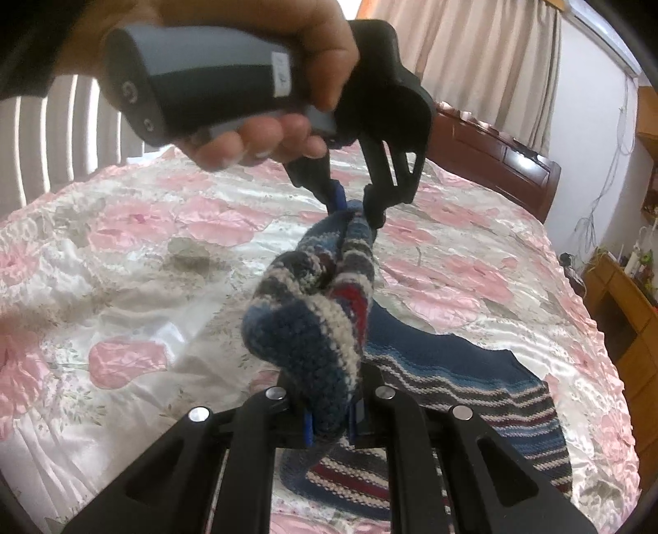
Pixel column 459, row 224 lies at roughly 0.788m from the camera.
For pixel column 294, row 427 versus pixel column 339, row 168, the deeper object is pixel column 339, row 168.
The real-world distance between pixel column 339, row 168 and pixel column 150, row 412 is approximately 0.964m.
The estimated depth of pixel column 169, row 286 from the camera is 0.292m.
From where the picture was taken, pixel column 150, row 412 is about 0.161m away.
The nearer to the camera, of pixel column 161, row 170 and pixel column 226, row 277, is pixel column 226, row 277.
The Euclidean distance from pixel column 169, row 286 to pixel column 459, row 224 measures 0.860m.
